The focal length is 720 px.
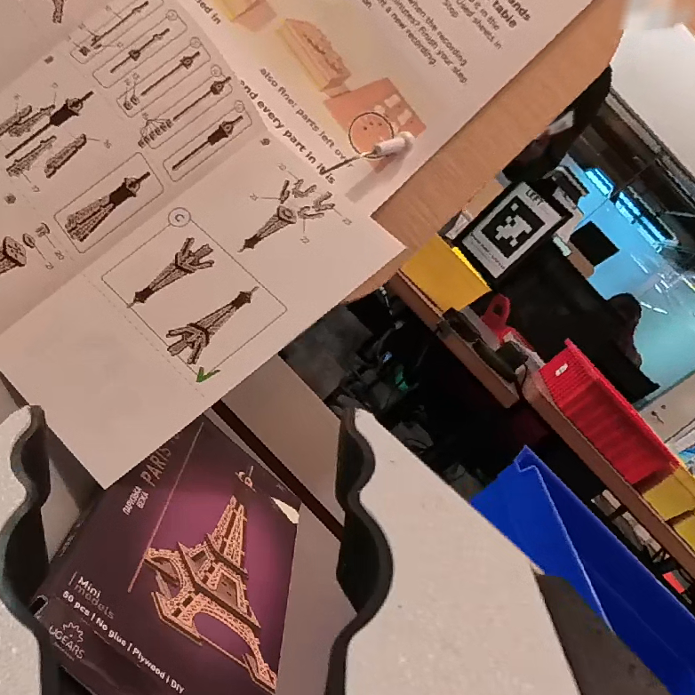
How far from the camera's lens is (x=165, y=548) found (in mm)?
250

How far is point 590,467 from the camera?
1648 mm

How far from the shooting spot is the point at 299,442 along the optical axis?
48.6cm

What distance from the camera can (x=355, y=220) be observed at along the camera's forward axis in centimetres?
33.0

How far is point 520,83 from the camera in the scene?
15.81 inches
